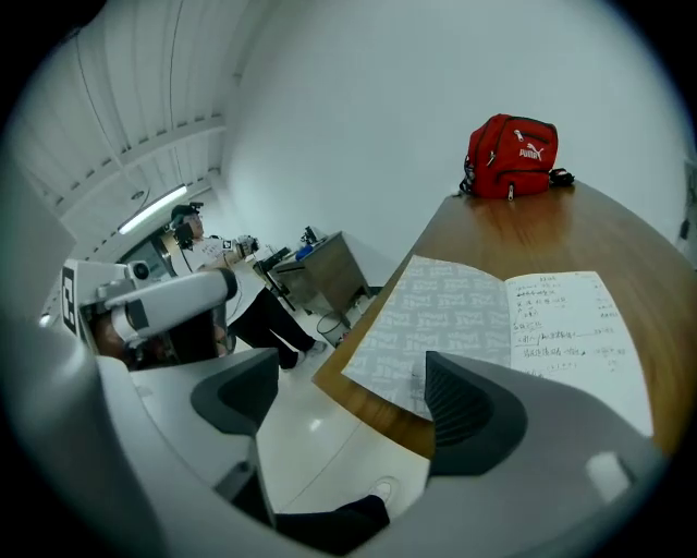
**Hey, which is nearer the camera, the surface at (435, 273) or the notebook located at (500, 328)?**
Between the surface at (435, 273) and the notebook located at (500, 328), the one more in the foreground is the notebook located at (500, 328).

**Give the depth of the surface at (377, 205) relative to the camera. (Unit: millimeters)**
Along the camera's viewing axis, the surface at (377, 205) is 1074 millimeters out.

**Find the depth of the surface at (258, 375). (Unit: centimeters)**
Along the camera's viewing axis, the surface at (258, 375) is 6.1 centimeters out.

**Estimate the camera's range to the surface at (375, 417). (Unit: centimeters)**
The surface at (375, 417) lies at roughly 14.1 centimeters from the camera.

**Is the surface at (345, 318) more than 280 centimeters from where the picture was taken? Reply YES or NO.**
NO

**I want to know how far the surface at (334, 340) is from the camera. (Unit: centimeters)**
The surface at (334, 340) sits 131.4 centimeters from the camera.

